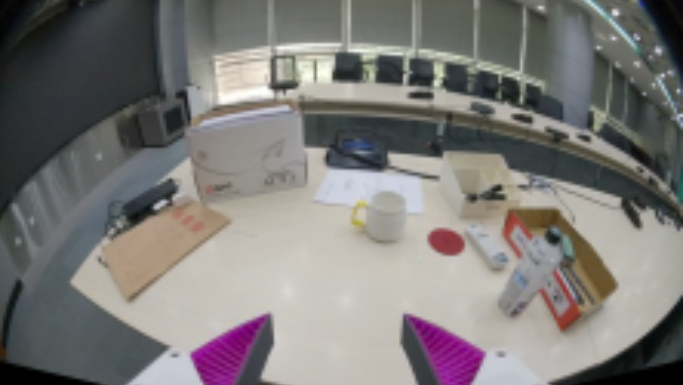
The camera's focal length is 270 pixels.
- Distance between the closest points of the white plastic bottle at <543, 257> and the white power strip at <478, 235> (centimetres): 8.5
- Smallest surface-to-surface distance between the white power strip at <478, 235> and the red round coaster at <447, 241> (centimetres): 0.9
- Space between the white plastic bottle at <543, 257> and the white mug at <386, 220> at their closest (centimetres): 24.6
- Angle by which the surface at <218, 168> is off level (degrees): 89
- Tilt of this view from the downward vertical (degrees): 59
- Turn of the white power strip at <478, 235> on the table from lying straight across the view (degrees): 79
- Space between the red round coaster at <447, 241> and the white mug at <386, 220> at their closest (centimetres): 6.8
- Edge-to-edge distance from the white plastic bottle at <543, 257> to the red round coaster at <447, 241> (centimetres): 15.4
